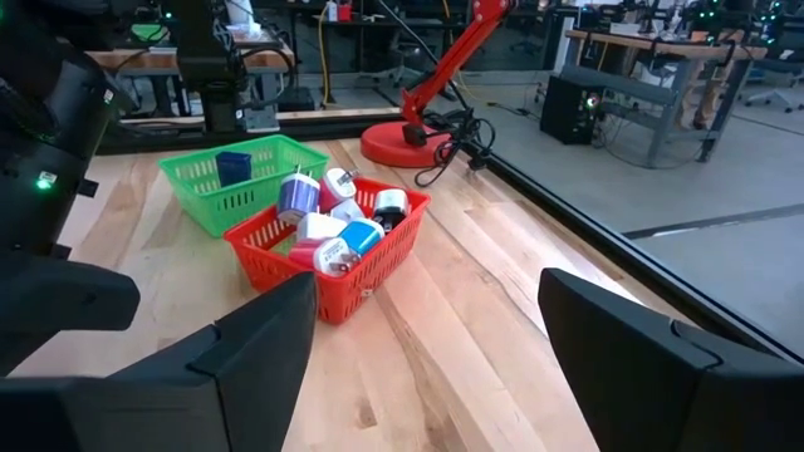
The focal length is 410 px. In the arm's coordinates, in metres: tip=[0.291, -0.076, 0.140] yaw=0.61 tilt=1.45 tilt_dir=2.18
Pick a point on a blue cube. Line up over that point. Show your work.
Blue cube: at (233, 166)
Where the gripper would land: below the image
Gap right in the image ≈ -0.191 m
Gap up in the image ≈ 0.325 m
Image right, in the arm's axes = (cos(yaw), sin(yaw)) = (cos(0.61), sin(0.61)) = (0.820, 0.573)
Image up, in the arm's axes = (-sin(yaw), cos(yaw)) = (-0.573, 0.820)
Move = gap right · image right + gap up · image up = -0.191 · (0.820, 0.573) + 0.325 · (-0.573, 0.820) = (-0.343, 0.157) m
New position = tip + move = (0.291, -0.076) + (-0.343, 0.157) = (-0.052, 0.081) m
Length of the move = √((-0.343)² + 0.157²) = 0.377 m
Lined up to begin with (within 0.02 m)? 0.377 ≥ 0.02, so no
